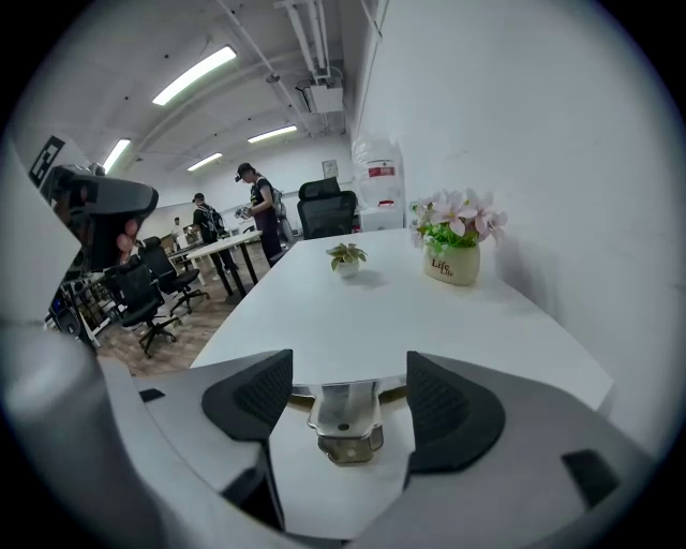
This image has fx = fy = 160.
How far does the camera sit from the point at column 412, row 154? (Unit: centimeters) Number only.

71.5

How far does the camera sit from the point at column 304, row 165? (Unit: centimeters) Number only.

415.3

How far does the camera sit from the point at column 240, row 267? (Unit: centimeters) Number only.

329.3

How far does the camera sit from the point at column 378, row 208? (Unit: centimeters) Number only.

103.9

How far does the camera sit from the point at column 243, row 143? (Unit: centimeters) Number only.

344.2

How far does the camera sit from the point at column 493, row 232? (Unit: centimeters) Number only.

20.2

